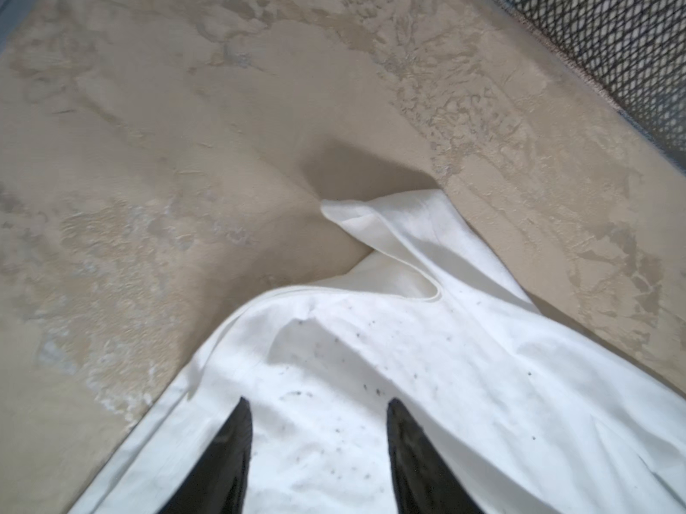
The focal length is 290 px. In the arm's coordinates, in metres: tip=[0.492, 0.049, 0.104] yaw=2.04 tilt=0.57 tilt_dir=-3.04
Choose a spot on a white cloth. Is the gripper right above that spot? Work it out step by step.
White cloth: at (557, 430)
Where the gripper would land: (285, 348)
Offset right in the picture ≈ 0.207 m
Offset up in the picture ≈ -0.072 m
Picture right, in the arm's axes = (cos(yaw), sin(yaw)) = (cos(2.04), sin(2.04)) = (-0.452, 0.892)
Picture up, in the arm's axes = (-sin(yaw), cos(yaw)) = (-0.892, -0.452)
Move = offset right × picture right + offset up × picture up = 0.207 × (-0.452, 0.892) + (-0.072) × (-0.892, -0.452) = (-0.029, 0.217) m
Target = tip + move = (0.492, 0.049) + (-0.029, 0.217) = (0.463, 0.266) m
Length of the move = √((-0.029)² + 0.217²) = 0.219 m
Lined up (within 0.02 m)? 0.219 ≥ 0.02, so no
